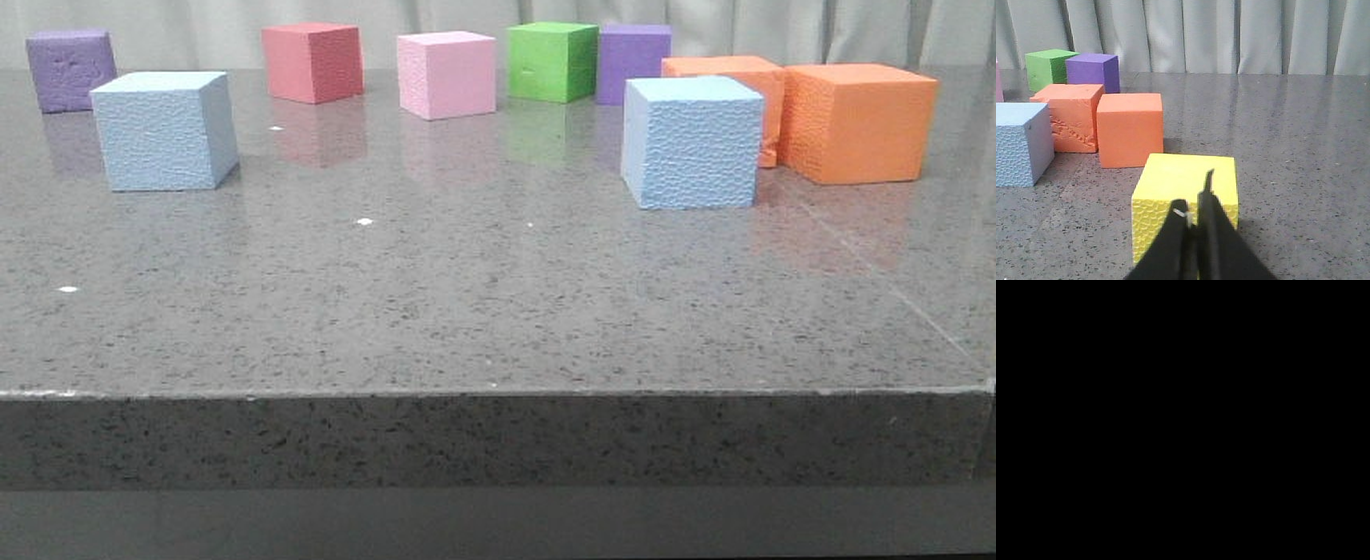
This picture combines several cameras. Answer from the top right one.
**Question:** How far from the camera would you say the spot at [1317, 154] is (m)?
**Answer:** Estimated at 0.424 meters.

**Question:** How much deeper does the spot at [1270, 201] sit in the image than the spot at [1221, 276] (m)?
**Answer:** 0.259 meters behind.

**Question:** What's the camera depth reading for the spot at [1048, 97] (m)?
**Answer:** 0.405 meters or so.

**Question:** From this vantage point, how far off is the spot at [1154, 230] (m)?
**Answer:** Approximately 0.231 meters.

**Question:** Please compute the straight-line distance between the spot at [1081, 68] and the spot at [1154, 230]. (in m)
**Answer:** Straight line: 0.405 meters.

**Question:** need distance the spot at [1221, 276] to the spot at [1048, 97]
(in m)
**Answer:** It's about 0.367 meters.

**Question:** The spot at [1082, 274] vs the spot at [1081, 68]: is the first one nearer the camera? Answer yes or no.
**Answer:** Yes

**Question:** Checking: how far is the spot at [1082, 274] from the spot at [1317, 154] (m)?
**Answer:** Estimated: 0.276 meters.

